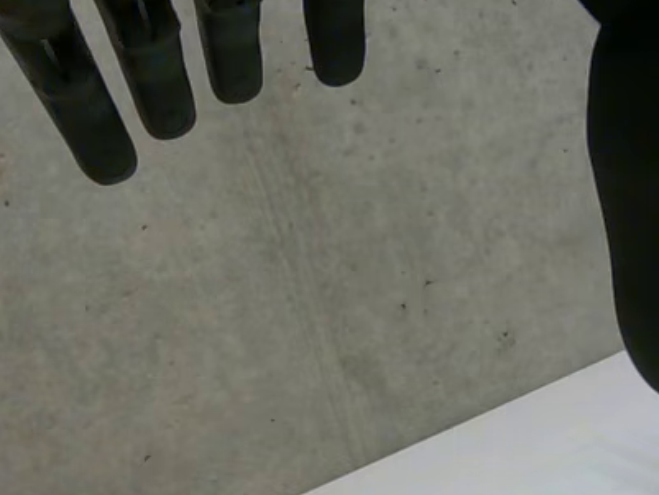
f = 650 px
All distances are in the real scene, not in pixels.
The estimated distance from point (414, 60) to point (293, 132) is 0.16 metres.
The segment joining point (521, 390) and point (551, 78) has a length of 0.38 metres.
In this photo, of point (658, 456) and point (434, 96), the more distant one is point (434, 96).
Point (521, 390) is at a depth of 0.76 metres.
As far as I can tell, point (293, 132) is 0.69 metres from the camera.
Point (551, 78) appears at a camera distance of 0.78 metres.
